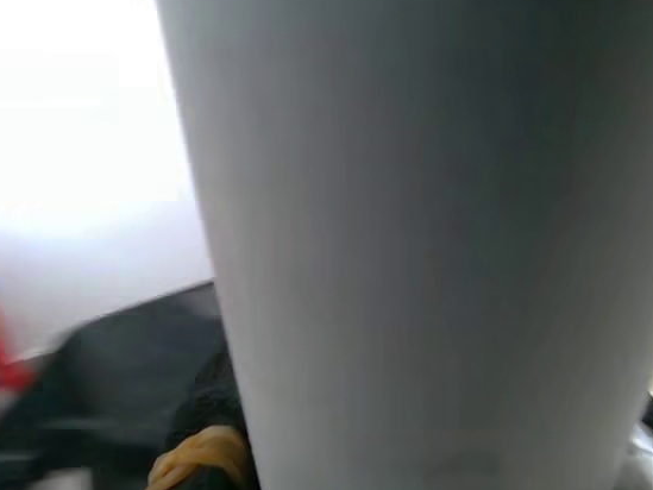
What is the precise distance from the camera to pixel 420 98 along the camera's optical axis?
4.9 cm

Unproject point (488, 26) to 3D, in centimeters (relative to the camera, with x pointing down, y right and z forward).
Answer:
(-2.0, 1.5, 4.4)

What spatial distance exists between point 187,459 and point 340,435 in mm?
20

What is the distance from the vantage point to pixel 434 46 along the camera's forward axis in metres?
0.05

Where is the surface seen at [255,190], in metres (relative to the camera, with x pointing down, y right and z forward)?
(-0.006, -0.008, 0.056)

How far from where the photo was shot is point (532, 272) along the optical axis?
52 millimetres

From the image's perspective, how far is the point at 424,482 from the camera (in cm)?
6.3

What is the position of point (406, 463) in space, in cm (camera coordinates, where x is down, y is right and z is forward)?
(2.8, 1.1, 6.2)

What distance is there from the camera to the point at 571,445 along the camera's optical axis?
6.1cm

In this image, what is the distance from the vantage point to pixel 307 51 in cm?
5.0

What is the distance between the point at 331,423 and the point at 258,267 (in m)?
0.02

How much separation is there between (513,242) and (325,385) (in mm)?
29

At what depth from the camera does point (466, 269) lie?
0.05 m

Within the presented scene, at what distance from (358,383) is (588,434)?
3.1cm

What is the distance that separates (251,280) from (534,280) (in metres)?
0.03

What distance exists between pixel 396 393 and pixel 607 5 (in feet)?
0.15

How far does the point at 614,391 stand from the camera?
0.06 metres

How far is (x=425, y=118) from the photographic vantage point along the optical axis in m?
0.05
